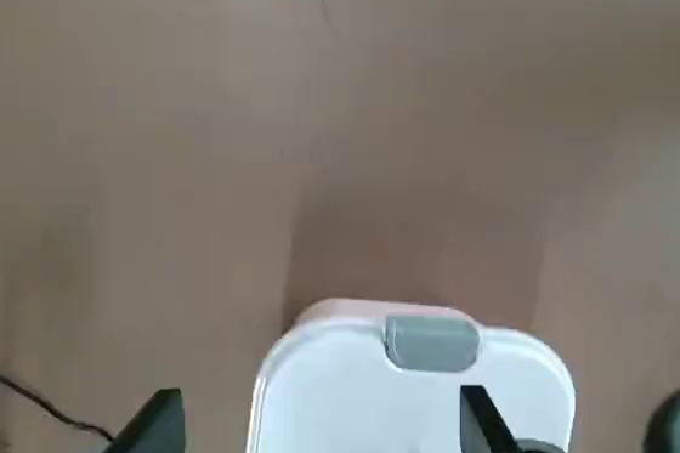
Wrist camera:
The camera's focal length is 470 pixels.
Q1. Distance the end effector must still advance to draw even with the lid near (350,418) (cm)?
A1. 15.6 centimeters

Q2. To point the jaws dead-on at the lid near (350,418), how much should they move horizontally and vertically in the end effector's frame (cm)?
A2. 0.7 centimeters right, 9.7 centimeters down

